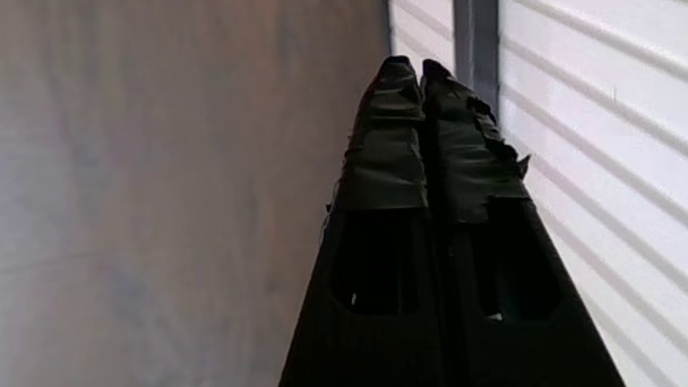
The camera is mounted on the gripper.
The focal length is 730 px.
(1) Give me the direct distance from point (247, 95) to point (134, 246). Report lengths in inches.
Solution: I'd say 6.2 in.
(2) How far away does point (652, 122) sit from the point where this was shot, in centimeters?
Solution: About 21.4 cm from the camera.
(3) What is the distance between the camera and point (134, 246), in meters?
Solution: That's 0.607 m.
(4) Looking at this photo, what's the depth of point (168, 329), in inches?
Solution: It's about 25.8 in away.
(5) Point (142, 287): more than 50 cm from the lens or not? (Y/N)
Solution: Y.
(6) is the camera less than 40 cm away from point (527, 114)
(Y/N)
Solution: Y.
